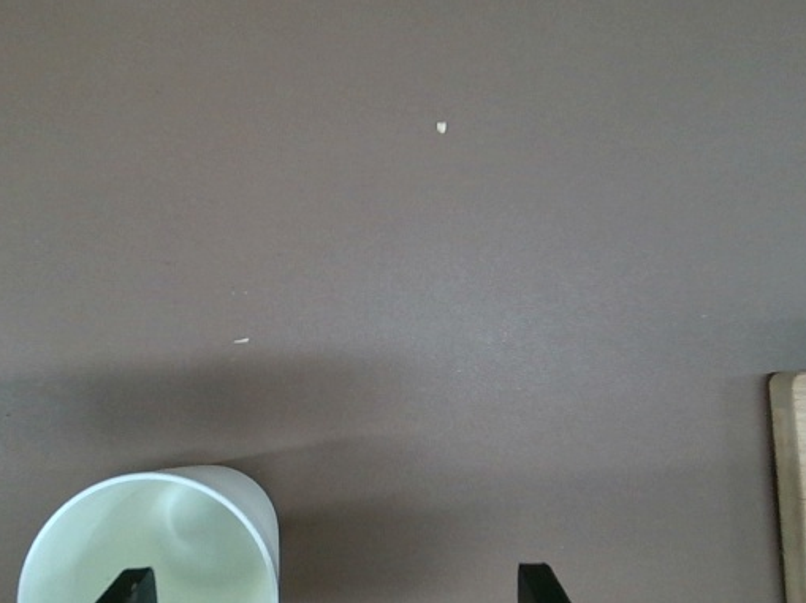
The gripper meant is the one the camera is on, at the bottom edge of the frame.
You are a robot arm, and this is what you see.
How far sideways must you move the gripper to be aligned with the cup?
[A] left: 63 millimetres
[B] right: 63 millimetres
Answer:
A
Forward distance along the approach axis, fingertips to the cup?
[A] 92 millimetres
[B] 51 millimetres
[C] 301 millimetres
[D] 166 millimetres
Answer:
A
